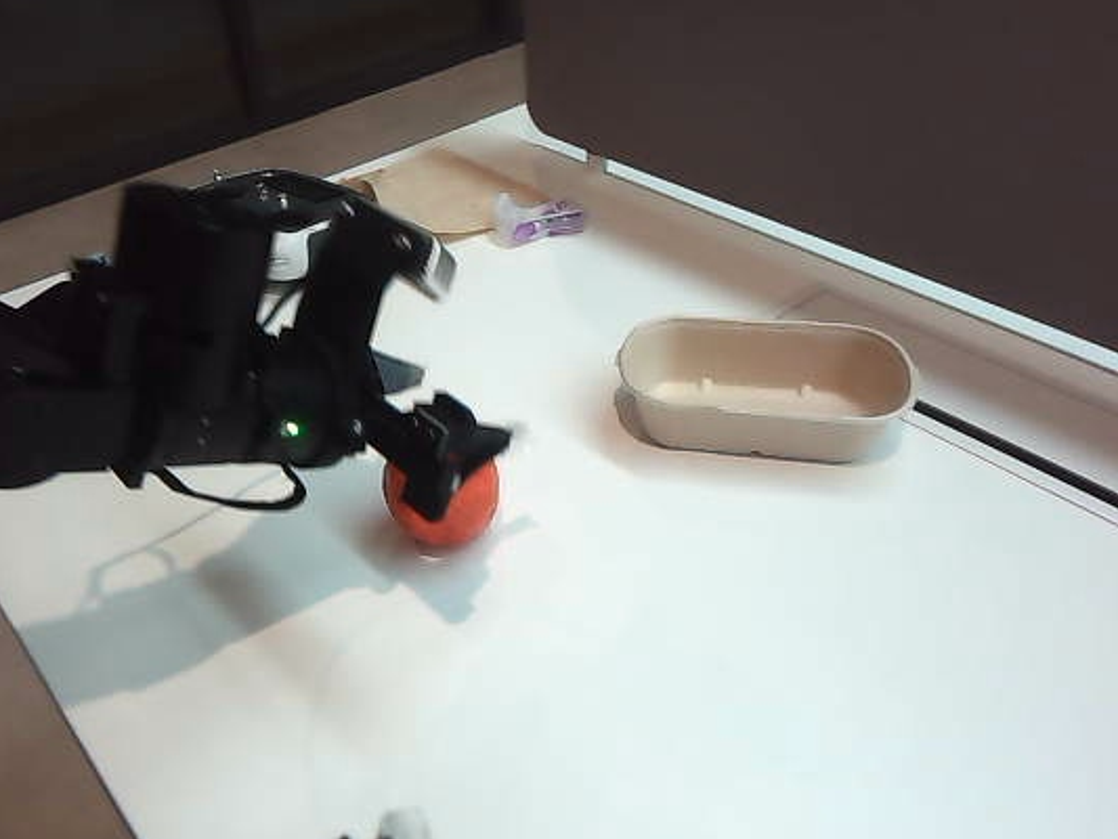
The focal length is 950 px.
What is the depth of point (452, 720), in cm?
50.2
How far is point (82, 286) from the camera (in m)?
0.383
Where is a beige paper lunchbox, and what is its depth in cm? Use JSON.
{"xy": [791, 391], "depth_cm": 69.8}
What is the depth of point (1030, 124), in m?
0.636
